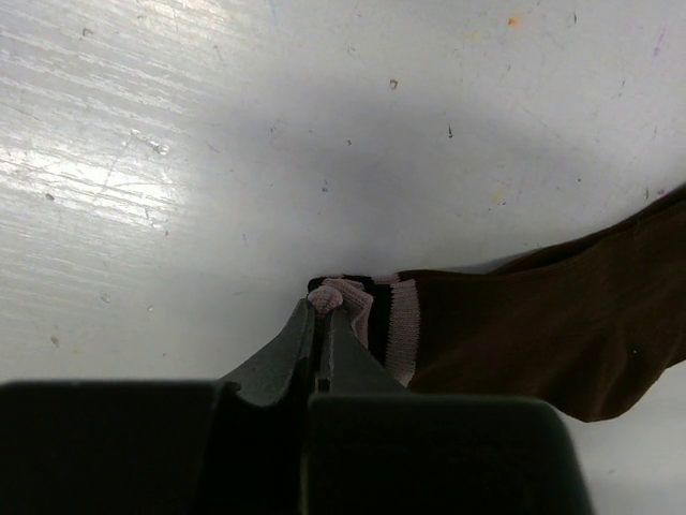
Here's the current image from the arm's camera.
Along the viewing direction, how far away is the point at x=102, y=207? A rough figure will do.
0.13 meters or so.
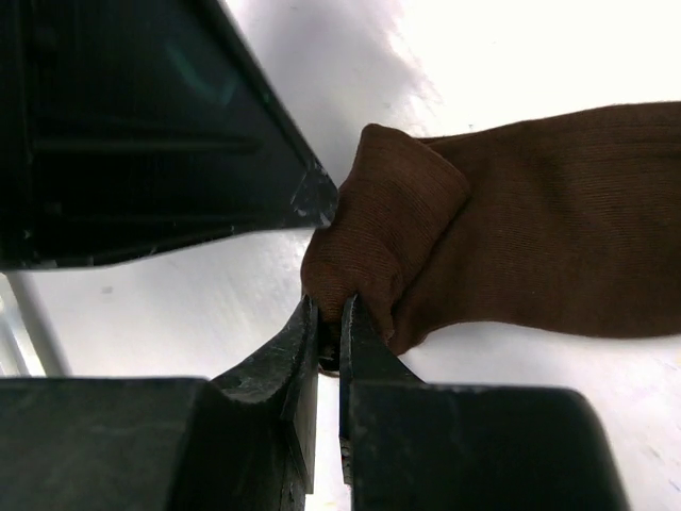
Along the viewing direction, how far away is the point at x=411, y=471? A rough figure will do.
0.03 meters or so.
